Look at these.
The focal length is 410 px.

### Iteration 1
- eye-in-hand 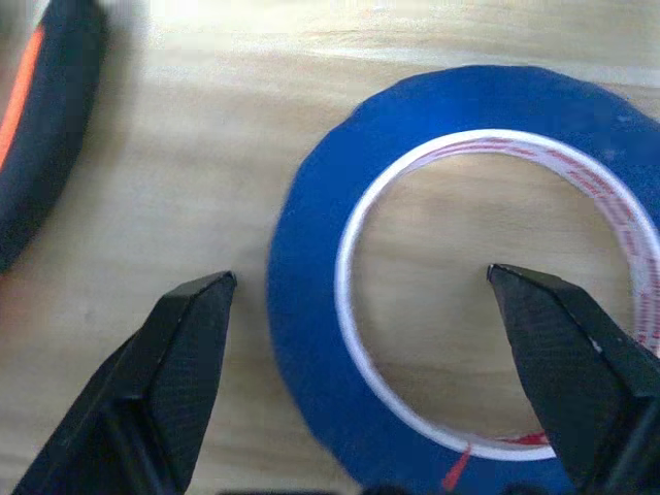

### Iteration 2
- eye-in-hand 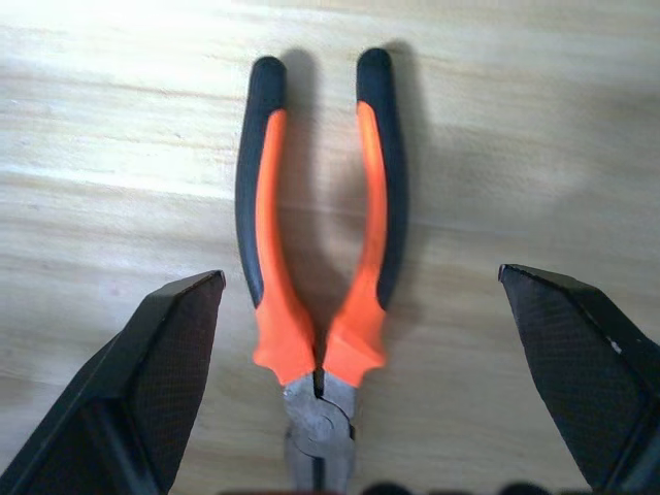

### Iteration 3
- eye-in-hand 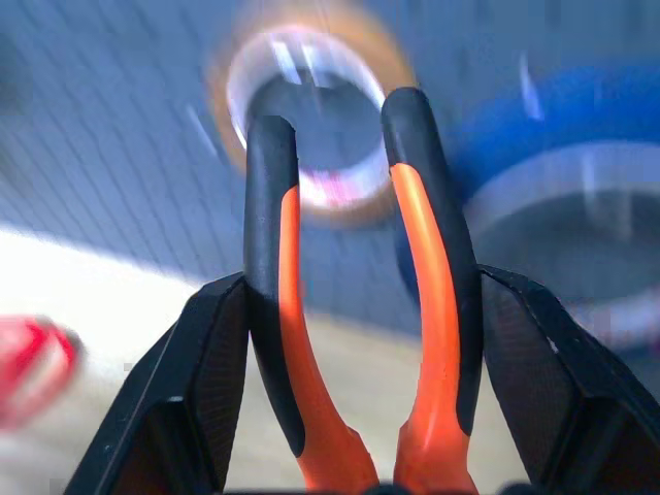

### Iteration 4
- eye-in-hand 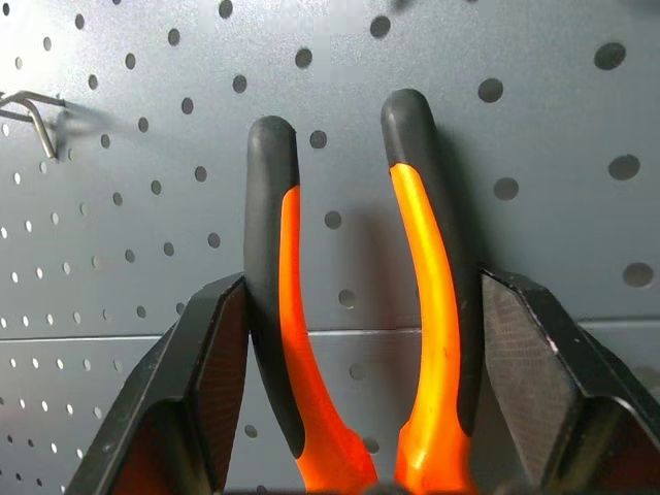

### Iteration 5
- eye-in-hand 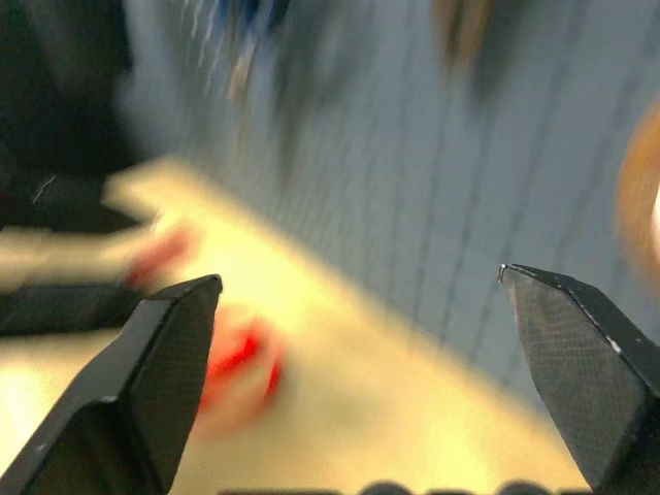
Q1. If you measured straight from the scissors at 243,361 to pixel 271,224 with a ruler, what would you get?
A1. approximately 6.2 inches

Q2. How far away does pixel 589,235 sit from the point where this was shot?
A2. approximately 7.1 inches

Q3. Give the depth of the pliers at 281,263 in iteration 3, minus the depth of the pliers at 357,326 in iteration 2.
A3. -1.6 inches

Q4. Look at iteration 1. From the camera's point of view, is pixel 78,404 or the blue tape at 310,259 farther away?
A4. the blue tape at 310,259

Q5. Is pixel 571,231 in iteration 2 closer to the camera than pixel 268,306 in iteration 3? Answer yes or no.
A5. no

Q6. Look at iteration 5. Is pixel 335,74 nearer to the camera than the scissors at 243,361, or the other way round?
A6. pixel 335,74

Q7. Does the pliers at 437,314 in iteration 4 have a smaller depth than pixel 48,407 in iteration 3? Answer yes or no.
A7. yes

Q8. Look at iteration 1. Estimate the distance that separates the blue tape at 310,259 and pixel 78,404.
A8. approximately 2.2 inches

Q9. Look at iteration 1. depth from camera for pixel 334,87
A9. approximately 4.6 inches

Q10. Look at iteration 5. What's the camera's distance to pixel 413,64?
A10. approximately 8.2 inches

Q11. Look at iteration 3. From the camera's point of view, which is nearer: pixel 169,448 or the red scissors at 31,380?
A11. pixel 169,448

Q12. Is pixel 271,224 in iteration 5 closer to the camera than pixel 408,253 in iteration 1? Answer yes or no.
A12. no

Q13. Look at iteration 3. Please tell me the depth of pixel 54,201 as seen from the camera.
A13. approximately 15.3 inches

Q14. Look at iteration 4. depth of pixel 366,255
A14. approximately 4.9 inches

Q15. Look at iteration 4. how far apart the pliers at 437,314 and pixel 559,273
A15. approximately 1.6 inches

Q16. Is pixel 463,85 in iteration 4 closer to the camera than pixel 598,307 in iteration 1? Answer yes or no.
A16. no

